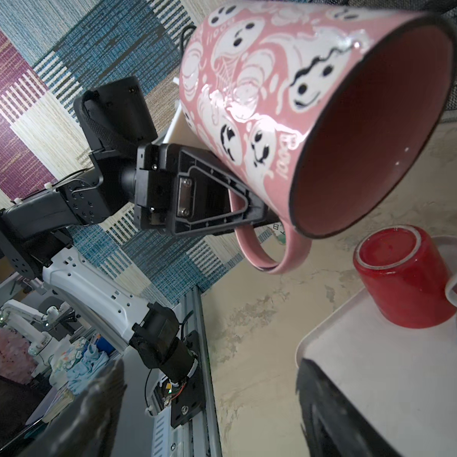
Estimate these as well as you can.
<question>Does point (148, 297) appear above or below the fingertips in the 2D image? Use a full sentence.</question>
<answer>Point (148, 297) appears above the fingertips in the 2D image.</answer>
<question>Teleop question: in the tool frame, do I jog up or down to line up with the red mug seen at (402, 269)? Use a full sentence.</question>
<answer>In the tool frame, pointing straight at the red mug seen at (402, 269) requires the gripper to move down.</answer>
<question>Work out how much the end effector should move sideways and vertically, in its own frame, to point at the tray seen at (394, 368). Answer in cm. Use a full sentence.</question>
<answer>In the tool frame, pointing the fingers straight at the tray seen at (394, 368) calls for a shift of 20.6 cm right and 17.6 cm down.</answer>
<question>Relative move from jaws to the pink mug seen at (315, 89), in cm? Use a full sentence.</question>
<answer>Expressed in the hand's own frame, the displacement to the pink mug seen at (315, 89) is 3.5 cm right, 8.8 cm up and 3.6 cm forward.</answer>
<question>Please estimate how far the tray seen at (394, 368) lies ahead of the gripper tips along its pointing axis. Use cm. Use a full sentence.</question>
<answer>Moving straight along its axis, the tool tip reaches the level of the tray seen at (394, 368) after 13.2 cm.</answer>
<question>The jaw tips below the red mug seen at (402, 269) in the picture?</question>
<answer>Yes.</answer>
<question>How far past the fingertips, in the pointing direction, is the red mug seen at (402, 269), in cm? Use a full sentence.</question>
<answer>In the pointing direction, the distance still to close between the jaws and the red mug seen at (402, 269) is 17.0 cm.</answer>
